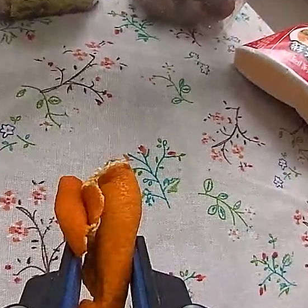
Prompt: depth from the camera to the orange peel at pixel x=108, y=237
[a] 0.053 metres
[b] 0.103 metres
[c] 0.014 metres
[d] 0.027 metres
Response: [b]

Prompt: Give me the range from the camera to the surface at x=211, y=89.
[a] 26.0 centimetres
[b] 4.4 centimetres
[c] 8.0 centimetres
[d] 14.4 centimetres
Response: [a]

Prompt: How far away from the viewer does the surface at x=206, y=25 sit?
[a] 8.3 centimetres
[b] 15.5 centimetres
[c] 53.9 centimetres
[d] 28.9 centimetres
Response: [d]

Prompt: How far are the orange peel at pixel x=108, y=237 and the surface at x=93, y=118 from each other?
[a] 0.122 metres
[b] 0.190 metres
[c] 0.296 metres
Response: [a]

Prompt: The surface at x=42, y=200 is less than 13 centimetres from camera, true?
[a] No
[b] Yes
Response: [a]

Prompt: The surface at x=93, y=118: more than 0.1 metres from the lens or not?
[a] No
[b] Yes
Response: [b]

